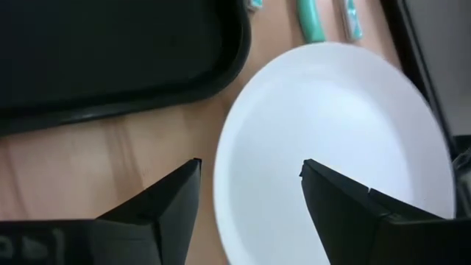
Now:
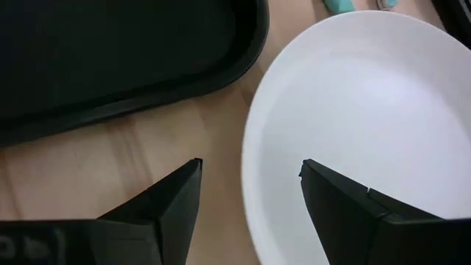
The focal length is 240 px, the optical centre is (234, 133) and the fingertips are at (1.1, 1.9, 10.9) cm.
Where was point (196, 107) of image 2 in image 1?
[181, 112]
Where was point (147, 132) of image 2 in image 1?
[137, 130]
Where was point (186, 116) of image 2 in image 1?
[172, 119]
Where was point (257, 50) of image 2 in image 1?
[238, 67]
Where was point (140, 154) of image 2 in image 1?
[130, 149]
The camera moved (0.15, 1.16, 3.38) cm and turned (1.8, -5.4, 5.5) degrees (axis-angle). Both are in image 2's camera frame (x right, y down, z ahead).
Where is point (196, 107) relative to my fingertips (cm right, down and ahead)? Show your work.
In image 1: (181, 112)
Lens distortion: small
Without the rotation = (181, 112) rotated by (-1.8, 5.4, -5.5) degrees = (203, 124)
Disparity in y = 124 - 107 = 17 px
Pixels from centre = 124 - 133 = -9 px
Depth = (focal length · move down - pixels from centre · move ahead) / disparity = (240 · 1.16 - (-9) · 3.38) / 17 = (278.4 - (-30.42)) / 17 = 308.82 / 17 = 18.2 cm
Right of the camera = (x - centre x) · depth / focal length = (196 - 234) · 18.2 / 240 = -2.9 cm
Down from the camera = (y - centre y) · depth / focal length = (107 - 133) · 18.2 / 240 = -2.0 cm
Offset = (right, down, depth) - fingertips = (-2.9, -2.0, 18.2) - (1.1, 1.9, 10.9) = (-4.0, -3.9, 7.3) cm
Between the fingers? no
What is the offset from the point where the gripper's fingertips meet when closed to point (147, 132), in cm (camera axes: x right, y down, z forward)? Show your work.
In image 1: (137, 130)
Lens distortion: small
Without the rotation = (137, 130) rotated by (-1.8, 5.4, -5.5) degrees = (163, 145)
Disparity in x = 163 - 147 = 16 px
Pixels from centre = 163 - 234 = -71 px
Depth = (focal length · move right - pixels from centre · move ahead) / disparity = (240 · 0.15 - (-71) · 3.38) / 16 = (36 - (-239.98)) / 16 = 275.98 / 16 = 17.2 cm
Right of the camera = (x - centre x) · depth / focal length = (147 - 234) · 17.2 / 240 = -6.2 cm
Down from the camera = (y - centre y) · depth / focal length = (132 - 133) · 17.2 / 240 = -0.1 cm
Offset = (right, down, depth) - fingertips = (-6.2, -0.1, 17.2) - (1.1, 1.9, 10.9) = (-7.3, -2.0, 6.3) cm
Between the fingers? no
